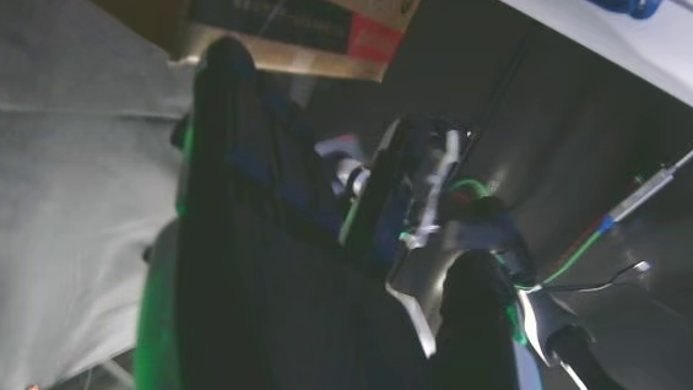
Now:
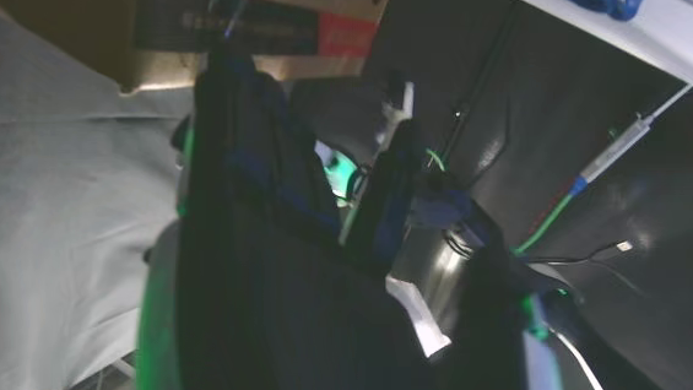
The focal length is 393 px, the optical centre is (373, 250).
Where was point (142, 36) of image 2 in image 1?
[196, 10]
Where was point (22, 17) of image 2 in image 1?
out of view
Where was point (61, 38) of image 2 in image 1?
[118, 9]
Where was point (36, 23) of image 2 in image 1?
out of view
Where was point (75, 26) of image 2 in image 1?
out of view
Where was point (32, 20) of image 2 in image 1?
out of view
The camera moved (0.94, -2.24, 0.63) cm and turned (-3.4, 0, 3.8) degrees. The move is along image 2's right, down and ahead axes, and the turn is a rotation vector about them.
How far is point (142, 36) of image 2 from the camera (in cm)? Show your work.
Match in image 1: (196, 10)
Lens distortion: too large to triangulate
Depth by eye ≈ 15.7 cm
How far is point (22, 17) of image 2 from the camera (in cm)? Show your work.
Match in image 1: out of view, so can't triangulate
Depth by eye ≈ 16.4 cm
